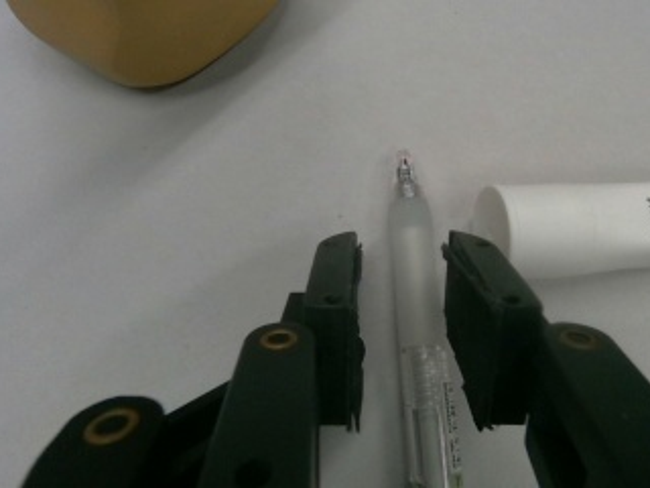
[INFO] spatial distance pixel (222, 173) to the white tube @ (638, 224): 11 centimeters
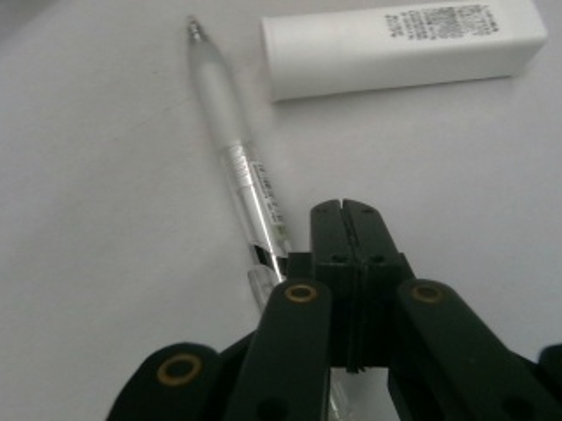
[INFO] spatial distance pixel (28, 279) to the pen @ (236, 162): 7 centimeters
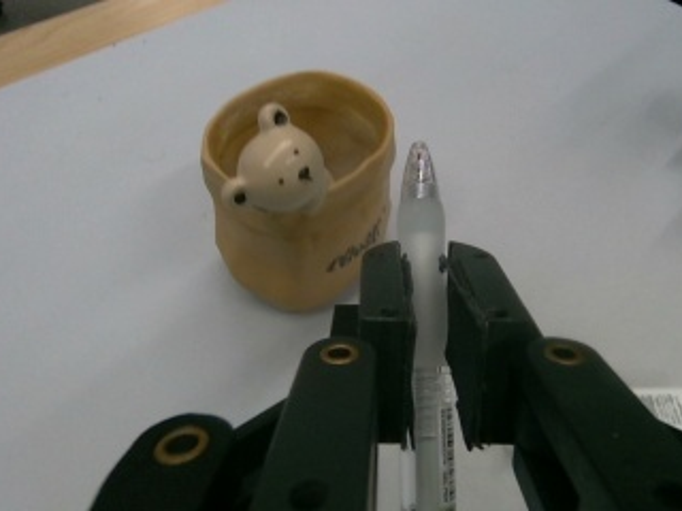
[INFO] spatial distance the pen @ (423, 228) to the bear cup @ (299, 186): 6 centimeters
